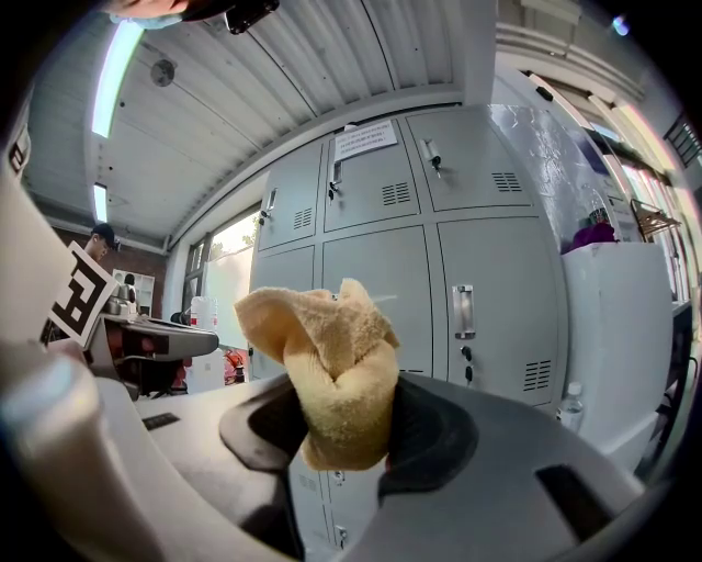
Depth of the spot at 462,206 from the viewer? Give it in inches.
12.6 inches
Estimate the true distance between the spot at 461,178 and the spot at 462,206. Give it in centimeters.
8.8 centimeters
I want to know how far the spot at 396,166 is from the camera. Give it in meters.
0.398 meters
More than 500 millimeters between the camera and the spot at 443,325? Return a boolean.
false
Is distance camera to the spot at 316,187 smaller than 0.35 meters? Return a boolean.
false
